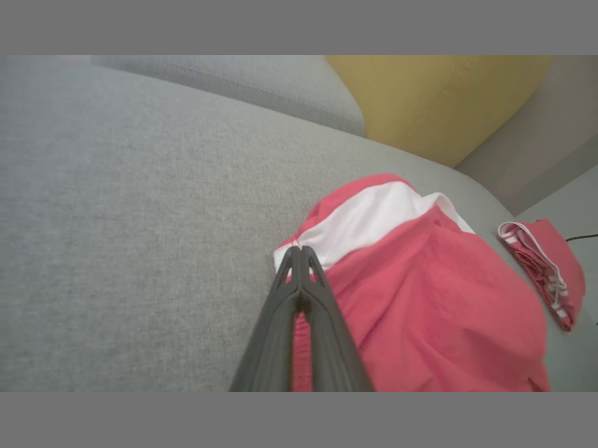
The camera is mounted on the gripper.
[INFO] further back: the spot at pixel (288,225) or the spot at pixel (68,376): the spot at pixel (288,225)
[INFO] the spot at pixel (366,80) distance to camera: 0.63 m
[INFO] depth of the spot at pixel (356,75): 0.66 m
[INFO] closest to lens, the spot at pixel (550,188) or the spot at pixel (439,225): the spot at pixel (439,225)
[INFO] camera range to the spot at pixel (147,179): 0.15 m
